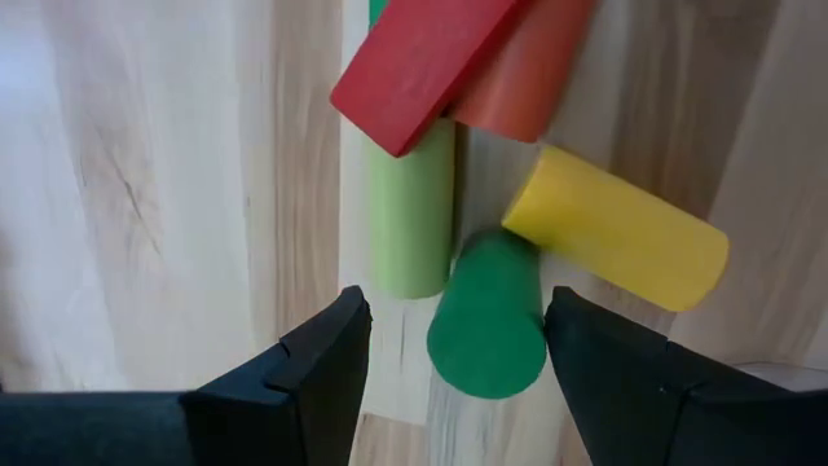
If the upright green cylinder at (488, 329) tows the yellow cylinder at (621, 240) behind it, which way is the pair heading in the image, left or right?
Answer: left
Which way in the image would the yellow cylinder at (621, 240) need to slide to cover the upright green cylinder at (488, 329), left or right?
Answer: left
